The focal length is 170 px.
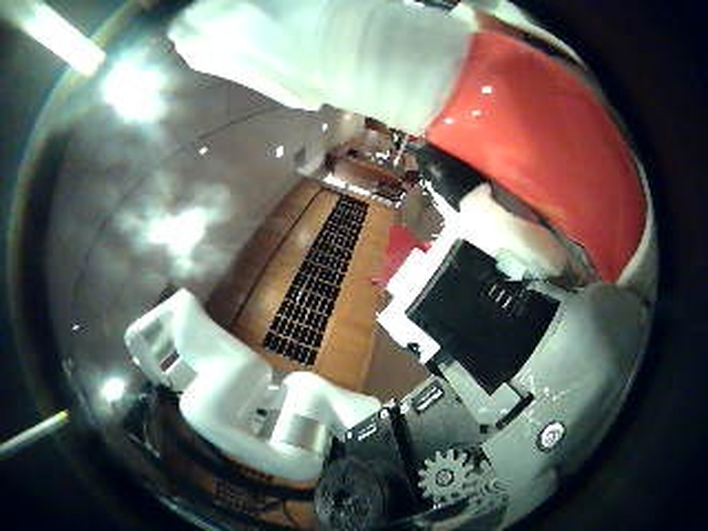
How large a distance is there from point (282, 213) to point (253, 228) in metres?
0.762

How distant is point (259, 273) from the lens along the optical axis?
2.800 metres

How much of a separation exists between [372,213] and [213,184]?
337.4cm

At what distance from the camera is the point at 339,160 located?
4.291 meters

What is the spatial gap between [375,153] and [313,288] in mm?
4686

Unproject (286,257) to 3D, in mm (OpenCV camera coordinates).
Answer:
(-1261, -62, 3110)

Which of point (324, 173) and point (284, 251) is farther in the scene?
point (324, 173)

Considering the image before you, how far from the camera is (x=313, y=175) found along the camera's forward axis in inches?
176.92

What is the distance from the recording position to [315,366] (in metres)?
2.304

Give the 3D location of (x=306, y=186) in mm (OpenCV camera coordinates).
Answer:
(-1205, -1937, 4128)

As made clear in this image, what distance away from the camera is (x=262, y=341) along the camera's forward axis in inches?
90.88

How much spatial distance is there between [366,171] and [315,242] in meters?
2.449

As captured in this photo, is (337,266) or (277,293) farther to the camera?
(337,266)

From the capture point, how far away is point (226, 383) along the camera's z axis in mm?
147

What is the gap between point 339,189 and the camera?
432.3 centimetres

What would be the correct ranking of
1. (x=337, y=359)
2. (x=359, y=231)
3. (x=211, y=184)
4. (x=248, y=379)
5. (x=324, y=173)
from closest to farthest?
(x=248, y=379) < (x=211, y=184) < (x=337, y=359) < (x=359, y=231) < (x=324, y=173)

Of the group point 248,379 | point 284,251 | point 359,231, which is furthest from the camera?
point 359,231

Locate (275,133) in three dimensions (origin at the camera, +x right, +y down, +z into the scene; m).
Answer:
(-1.388, -2.293, 2.418)

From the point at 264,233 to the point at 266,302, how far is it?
4.707 feet

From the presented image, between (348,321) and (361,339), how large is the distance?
0.370 m

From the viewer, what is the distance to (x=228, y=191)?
211.8cm

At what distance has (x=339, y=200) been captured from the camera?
13.748ft

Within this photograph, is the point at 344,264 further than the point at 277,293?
Yes
